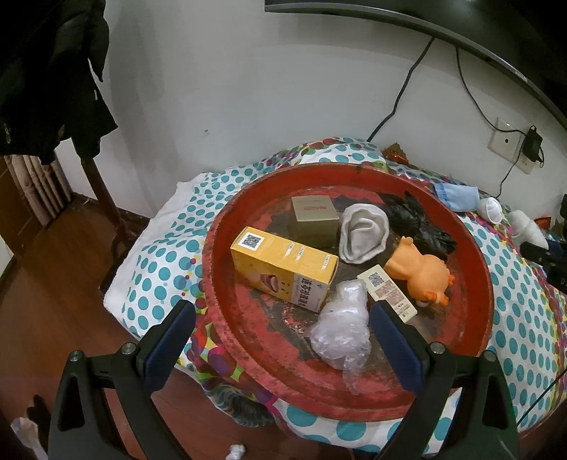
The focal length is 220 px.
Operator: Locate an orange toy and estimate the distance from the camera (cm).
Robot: column 422, row 274, 17.4 cm
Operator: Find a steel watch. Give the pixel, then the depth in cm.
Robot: not visible
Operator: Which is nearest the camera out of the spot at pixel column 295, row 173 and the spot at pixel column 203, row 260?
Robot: spot at pixel column 203, row 260
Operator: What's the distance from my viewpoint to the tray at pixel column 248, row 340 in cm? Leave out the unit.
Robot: 17.2
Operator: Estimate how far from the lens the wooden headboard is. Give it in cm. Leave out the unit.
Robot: not in frame
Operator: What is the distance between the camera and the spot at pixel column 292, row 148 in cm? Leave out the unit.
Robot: 51.6
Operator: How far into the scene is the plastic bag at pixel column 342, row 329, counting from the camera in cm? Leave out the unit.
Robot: 13.9
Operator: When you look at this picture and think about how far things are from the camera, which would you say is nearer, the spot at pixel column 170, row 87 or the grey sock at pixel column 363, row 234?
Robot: grey sock at pixel column 363, row 234
